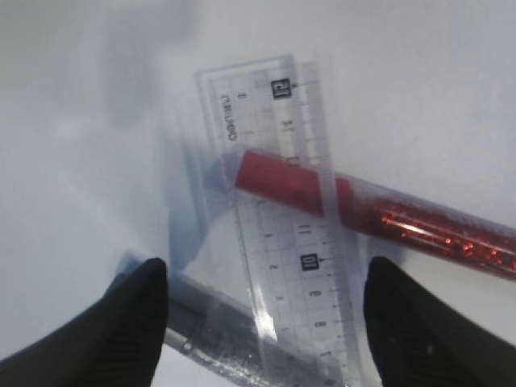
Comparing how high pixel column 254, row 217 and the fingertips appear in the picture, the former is higher.
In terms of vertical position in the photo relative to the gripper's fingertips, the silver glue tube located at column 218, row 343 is further down.
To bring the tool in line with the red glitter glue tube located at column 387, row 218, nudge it right.
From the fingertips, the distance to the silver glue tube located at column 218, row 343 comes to 0.027 metres.
